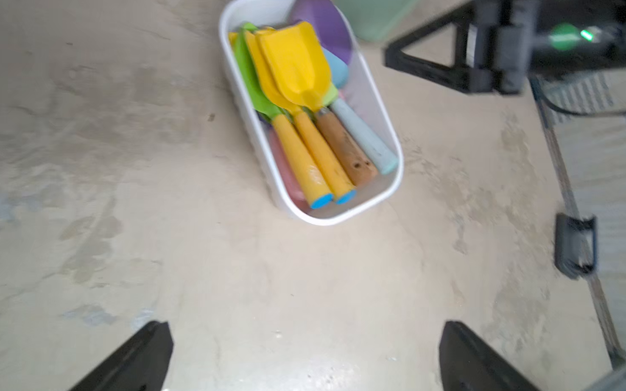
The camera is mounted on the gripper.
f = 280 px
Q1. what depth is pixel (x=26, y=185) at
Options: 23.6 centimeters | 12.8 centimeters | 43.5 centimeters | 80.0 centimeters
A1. 23.6 centimeters

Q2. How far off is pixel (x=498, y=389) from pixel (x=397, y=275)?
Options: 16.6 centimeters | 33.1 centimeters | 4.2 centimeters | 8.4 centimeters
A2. 33.1 centimeters

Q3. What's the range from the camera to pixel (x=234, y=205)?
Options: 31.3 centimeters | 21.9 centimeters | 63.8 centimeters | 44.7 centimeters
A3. 31.3 centimeters

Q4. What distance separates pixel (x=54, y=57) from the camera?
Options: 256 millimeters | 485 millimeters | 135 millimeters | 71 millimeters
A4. 256 millimeters

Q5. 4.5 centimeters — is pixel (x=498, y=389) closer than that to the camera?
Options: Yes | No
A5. No

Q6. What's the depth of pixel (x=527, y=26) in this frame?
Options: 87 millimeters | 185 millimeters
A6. 185 millimeters

